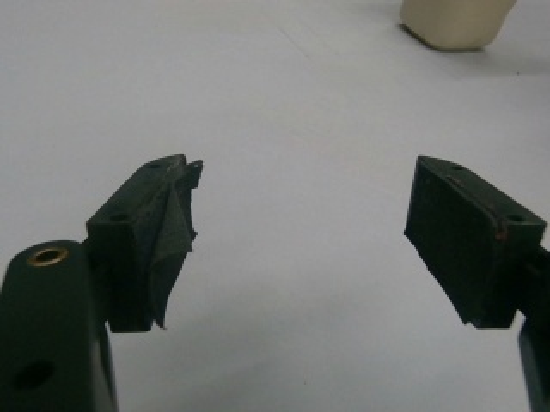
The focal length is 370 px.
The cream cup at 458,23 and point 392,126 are 0.162 m apart.
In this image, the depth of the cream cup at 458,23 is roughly 0.337 m.
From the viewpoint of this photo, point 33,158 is 0.192 m away.
